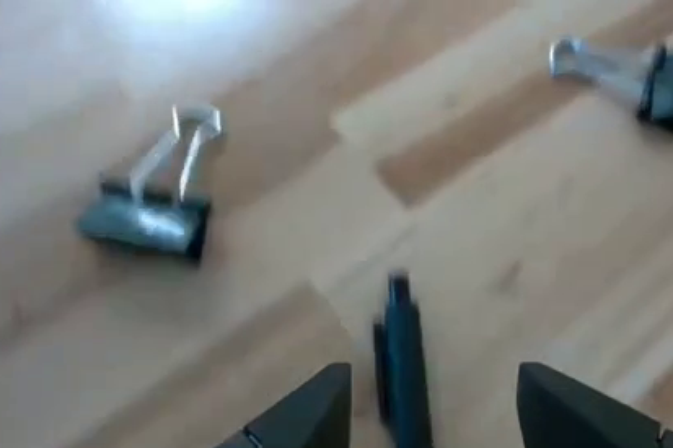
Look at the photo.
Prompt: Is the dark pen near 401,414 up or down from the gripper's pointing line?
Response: Down.

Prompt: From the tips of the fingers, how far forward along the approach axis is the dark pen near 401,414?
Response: About 37 millimetres.

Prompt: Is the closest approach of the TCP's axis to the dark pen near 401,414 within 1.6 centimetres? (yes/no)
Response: No.

